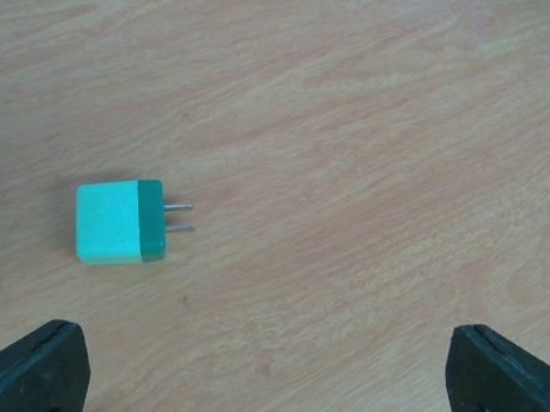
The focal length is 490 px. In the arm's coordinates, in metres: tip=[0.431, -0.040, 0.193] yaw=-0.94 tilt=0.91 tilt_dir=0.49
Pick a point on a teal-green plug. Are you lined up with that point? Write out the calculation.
Teal-green plug: pixel (122, 229)
Going straight down, the gripper lands at: (205, 386)
Offset right in the image ≈ -0.050 m
Offset up in the image ≈ 0.072 m
Image right, in the arm's axes = (cos(yaw), sin(yaw)) = (cos(-0.94), sin(-0.94)) = (0.590, -0.808)
Image up, in the arm's axes = (-sin(yaw), cos(yaw)) = (0.808, 0.590)
Move = offset right × image right + offset up × image up = -0.050 × (0.590, -0.808) + 0.072 × (0.808, 0.590) = (0.029, 0.083) m
Target = tip + move = (0.431, -0.040) + (0.029, 0.083) = (0.460, 0.043) m
Distance to move = √(0.029² + 0.083²) = 0.088 m
Lined up (within 0.02 m)? 0.088 ≥ 0.02, so no
